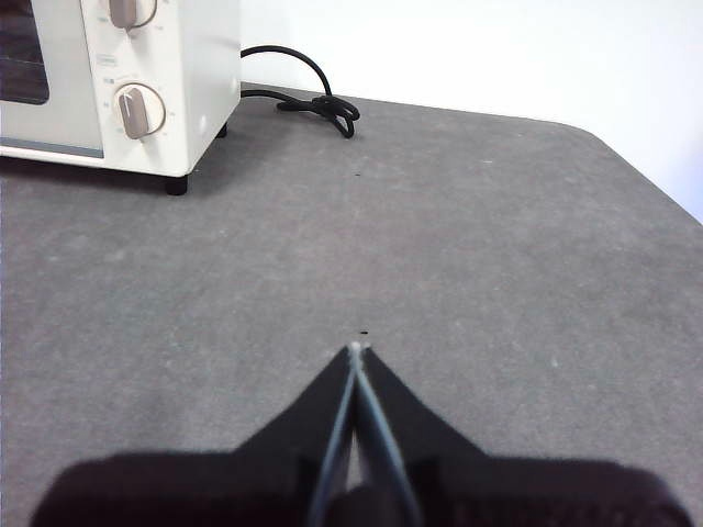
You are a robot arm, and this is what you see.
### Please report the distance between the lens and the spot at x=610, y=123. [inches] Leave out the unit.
31

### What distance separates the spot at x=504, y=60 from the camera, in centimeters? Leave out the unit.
74

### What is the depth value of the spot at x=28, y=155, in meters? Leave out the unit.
0.38

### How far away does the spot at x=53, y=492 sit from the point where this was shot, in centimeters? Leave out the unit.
5

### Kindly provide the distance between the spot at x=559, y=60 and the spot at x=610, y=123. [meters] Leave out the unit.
0.14

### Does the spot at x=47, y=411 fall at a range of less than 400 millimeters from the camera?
Yes.

